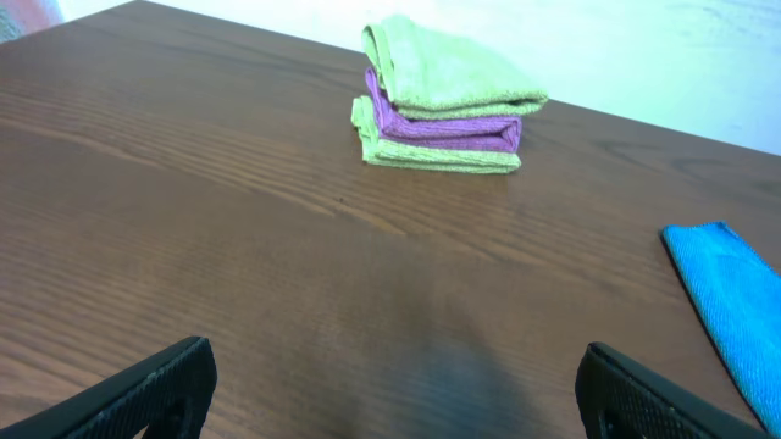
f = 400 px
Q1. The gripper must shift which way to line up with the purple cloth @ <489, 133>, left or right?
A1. For alignment with the purple cloth @ <489, 133>, the direction of travel is right.

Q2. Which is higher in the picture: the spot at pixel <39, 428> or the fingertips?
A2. In the picture, the fingertips appear higher than the spot at pixel <39, 428>.

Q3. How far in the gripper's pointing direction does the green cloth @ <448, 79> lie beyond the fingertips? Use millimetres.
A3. The forward distance from the fingertips along the gripper's axis to the green cloth @ <448, 79> is 300 mm.

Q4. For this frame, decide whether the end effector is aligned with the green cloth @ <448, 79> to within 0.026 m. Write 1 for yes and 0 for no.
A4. 0

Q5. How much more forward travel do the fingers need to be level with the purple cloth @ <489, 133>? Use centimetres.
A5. To be level with the purple cloth @ <489, 133>, the gripper must still advance 30.2 cm.

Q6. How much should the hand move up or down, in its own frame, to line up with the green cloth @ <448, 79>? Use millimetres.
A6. In the end effector's frame, the vertical correction needed to align with the green cloth @ <448, 79> is 29 mm up.

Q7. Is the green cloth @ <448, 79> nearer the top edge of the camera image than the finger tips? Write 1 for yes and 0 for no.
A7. 1.

